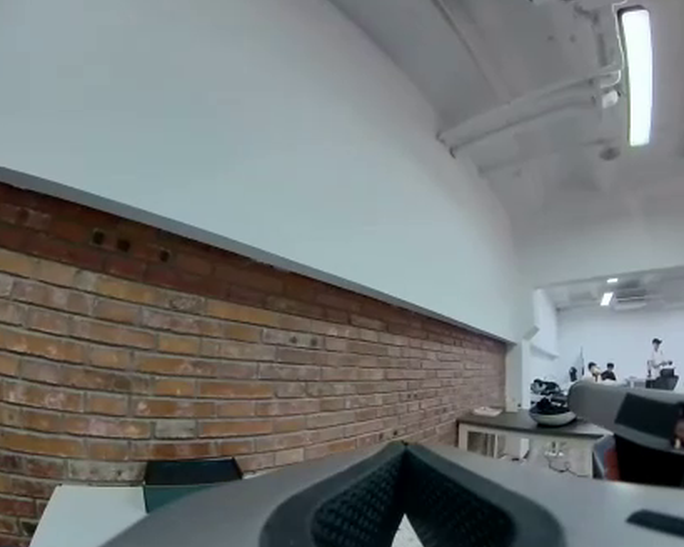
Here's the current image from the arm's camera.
Point (462, 352) — depth (millimetres)?
approx. 1685 mm
Point (431, 286) — depth (millimetres)?
approx. 1300 mm
Point (281, 209) — depth (millimetres)?
approx. 822 mm
Point (331, 102) — depth (millimetres)?
approx. 1086 mm
